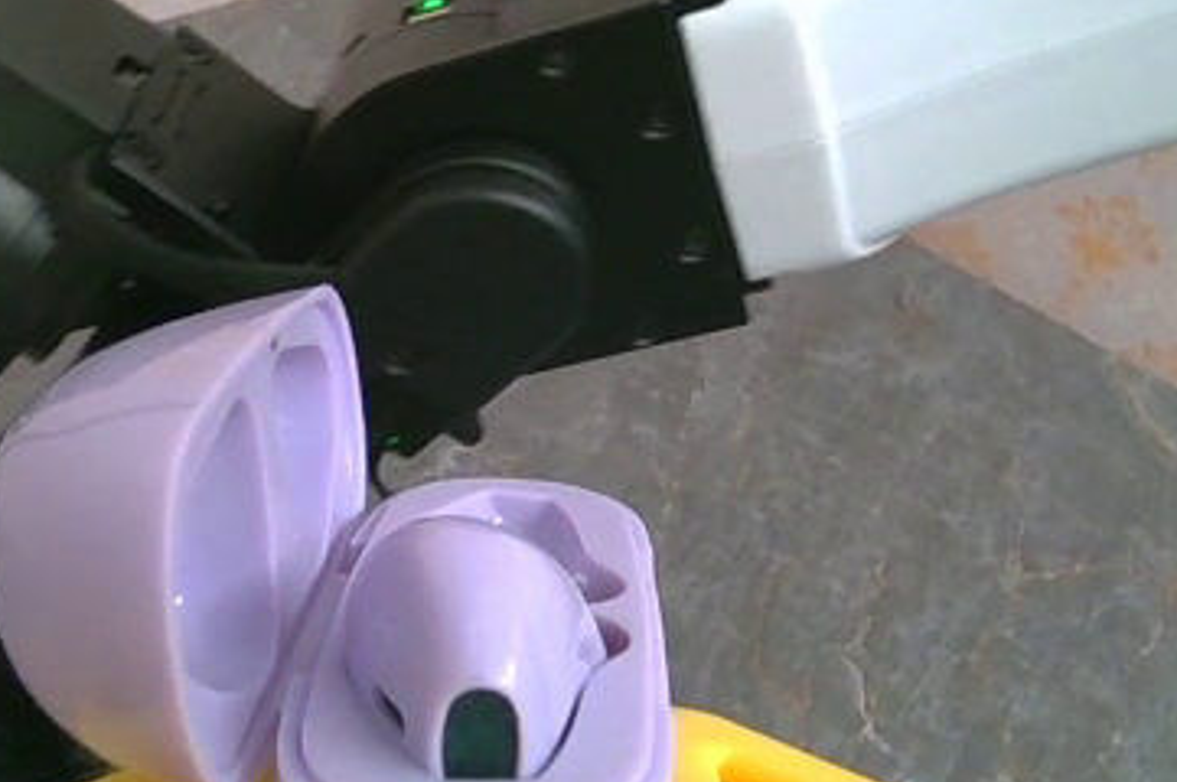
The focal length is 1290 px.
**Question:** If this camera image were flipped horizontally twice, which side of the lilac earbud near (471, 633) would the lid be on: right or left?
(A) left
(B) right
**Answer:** A

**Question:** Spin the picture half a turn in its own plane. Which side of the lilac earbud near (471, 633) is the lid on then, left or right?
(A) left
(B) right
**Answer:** B

